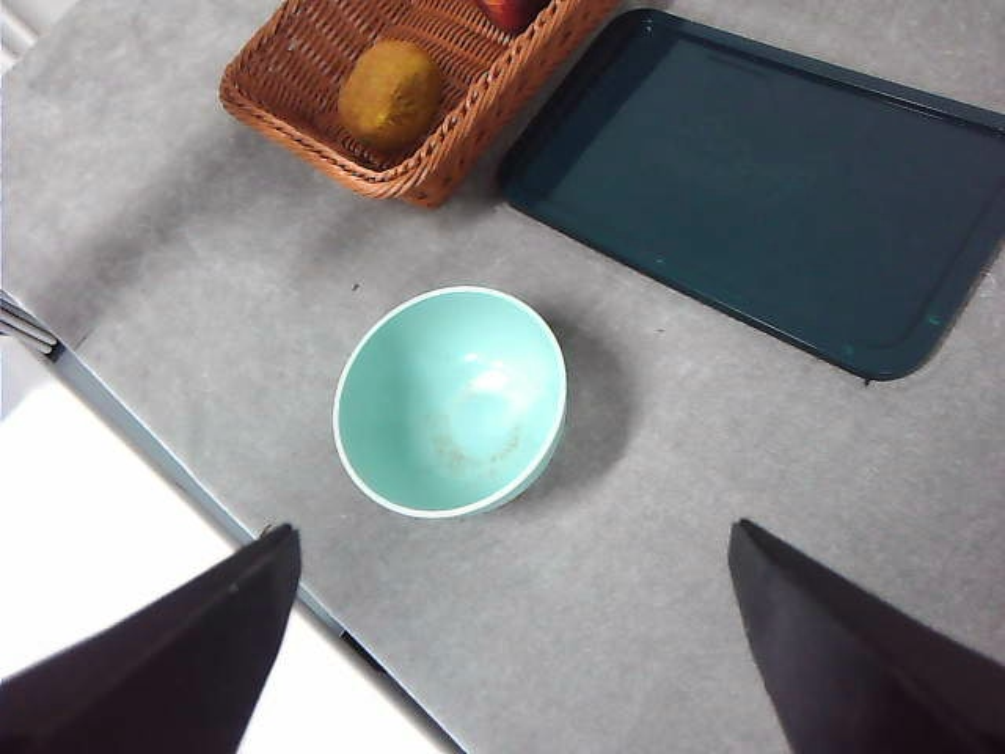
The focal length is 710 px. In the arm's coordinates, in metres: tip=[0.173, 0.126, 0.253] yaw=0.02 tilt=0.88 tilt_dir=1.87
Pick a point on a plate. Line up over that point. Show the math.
Plate: pixel (762, 179)
Where the gripper would land: (672, 664)
Error right in the picture ≈ 0.073 m
Error up in the picture ≈ 0.252 m
Picture right, in the arm's axes = (cos(yaw), sin(yaw)) = (cos(0.02), sin(0.02)) = (1.000, 0.020)
Picture up, in the arm's axes = (-sin(yaw), cos(yaw)) = (-0.020, 1.000)
Move = error right × picture right + error up × picture up = 0.073 × (1.000, 0.020) + 0.252 × (-0.020, 1.000) = (0.068, 0.253) m
New position = tip + move = (0.173, 0.126) + (0.068, 0.253) = (0.241, 0.379) m
Length of the move = √(0.068² + 0.253²) = 0.262 m
Already lined up (within 0.02 m)? 0.262 ≥ 0.02, so no
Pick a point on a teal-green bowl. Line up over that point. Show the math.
Teal-green bowl: pixel (451, 401)
Where the gripper would land: (672, 664)
Error right in the picture ≈ -0.108 m
Error up in the picture ≈ 0.137 m
Picture right, in the arm's axes = (cos(yaw), sin(yaw)) = (cos(0.02), sin(0.02)) = (1.000, 0.020)
Picture up, in the arm's axes = (-sin(yaw), cos(yaw)) = (-0.020, 1.000)
Move = error right × picture right + error up × picture up = -0.108 × (1.000, 0.020) + 0.137 × (-0.020, 1.000) = (-0.111, 0.135) m
New position = tip + move = (0.173, 0.126) + (-0.111, 0.135) = (0.062, 0.261) m
Length of the move = √((-0.111)² + 0.135²) = 0.175 m
Already lined up (within 0.02 m)? 0.175 ≥ 0.02, so no
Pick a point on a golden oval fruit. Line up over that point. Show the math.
Golden oval fruit: pixel (391, 95)
Where the gripper would land: (672, 664)
Error right in the picture ≈ -0.142 m
Error up in the picture ≈ 0.339 m
Picture right, in the arm's axes = (cos(yaw), sin(yaw)) = (cos(0.02), sin(0.02)) = (1.000, 0.020)
Picture up, in the arm's axes = (-sin(yaw), cos(yaw)) = (-0.020, 1.000)
Move = error right × picture right + error up × picture up = -0.142 × (1.000, 0.020) + 0.339 × (-0.020, 1.000) = (-0.149, 0.336) m
New position = tip + move = (0.173, 0.126) + (-0.149, 0.336) = (0.024, 0.462) m
Length of the move = √((-0.149)² + 0.336²) = 0.368 m
Already lined up (within 0.02 m)? 0.368 ≥ 0.02, so no
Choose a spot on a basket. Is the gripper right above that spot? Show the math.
Basket: pixel (424, 173)
Where the gripper would land: (672, 664)
Error right in the picture ≈ -0.107 m
Error up in the picture ≈ 0.252 m
Picture right, in the arm's axes = (cos(yaw), sin(yaw)) = (cos(0.02), sin(0.02)) = (1.000, 0.020)
Picture up, in the arm's axes = (-sin(yaw), cos(yaw)) = (-0.020, 1.000)
Move = error right × picture right + error up × picture up = -0.107 × (1.000, 0.020) + 0.252 × (-0.020, 1.000) = (-0.112, 0.250) m
New position = tip + move = (0.173, 0.126) + (-0.112, 0.250) = (0.061, 0.376) m
Length of the move = √((-0.112)² + 0.250²) = 0.274 m
Lined up (within 0.02 m)? 0.274 ≥ 0.02, so no
